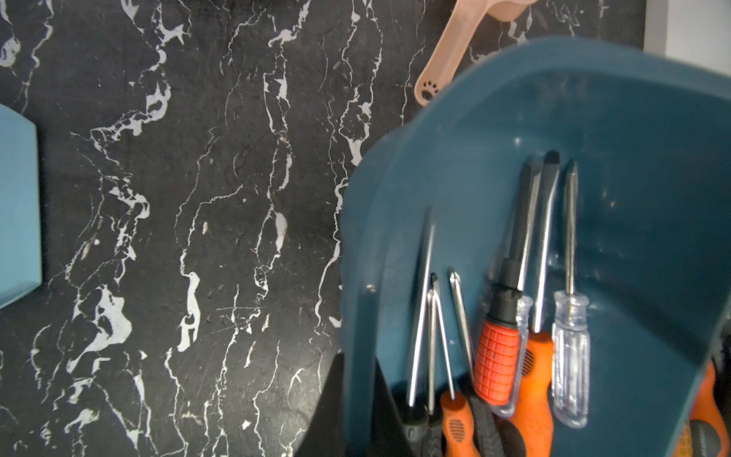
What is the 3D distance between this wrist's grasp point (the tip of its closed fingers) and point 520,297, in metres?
0.096

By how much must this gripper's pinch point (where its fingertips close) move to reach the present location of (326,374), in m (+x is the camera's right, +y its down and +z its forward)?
(-0.024, 0.053, 0.093)

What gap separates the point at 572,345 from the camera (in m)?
0.136

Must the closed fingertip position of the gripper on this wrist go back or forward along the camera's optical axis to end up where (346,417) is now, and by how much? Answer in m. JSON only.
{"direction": "back", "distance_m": 0.033}

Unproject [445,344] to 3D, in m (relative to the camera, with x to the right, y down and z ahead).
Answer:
(0.048, 0.063, 0.141)

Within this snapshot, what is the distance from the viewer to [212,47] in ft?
0.640

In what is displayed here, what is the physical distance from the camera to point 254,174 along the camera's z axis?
0.192 meters

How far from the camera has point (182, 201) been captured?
188 millimetres

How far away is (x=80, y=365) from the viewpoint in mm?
177

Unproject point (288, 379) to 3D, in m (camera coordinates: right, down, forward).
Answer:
(-0.052, 0.107, 0.186)

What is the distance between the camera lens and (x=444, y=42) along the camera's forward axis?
18.5 centimetres

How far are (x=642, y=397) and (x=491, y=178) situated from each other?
12.4 centimetres

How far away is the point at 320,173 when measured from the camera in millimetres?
196

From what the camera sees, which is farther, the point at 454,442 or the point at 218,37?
the point at 218,37

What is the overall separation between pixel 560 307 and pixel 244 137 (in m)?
0.229

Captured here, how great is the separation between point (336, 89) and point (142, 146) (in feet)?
0.488

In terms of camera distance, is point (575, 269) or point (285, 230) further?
point (285, 230)

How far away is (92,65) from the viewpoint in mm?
188

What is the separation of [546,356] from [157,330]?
0.250m

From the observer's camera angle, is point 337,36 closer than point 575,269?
No

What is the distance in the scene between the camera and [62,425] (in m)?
0.174

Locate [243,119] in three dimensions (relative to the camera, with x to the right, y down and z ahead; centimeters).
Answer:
(-8.8, -7.4, 19.4)

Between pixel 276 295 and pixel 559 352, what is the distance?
0.179m

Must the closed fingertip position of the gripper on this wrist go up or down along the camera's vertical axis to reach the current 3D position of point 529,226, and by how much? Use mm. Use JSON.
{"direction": "up", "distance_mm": 49}

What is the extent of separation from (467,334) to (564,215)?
3.17 inches
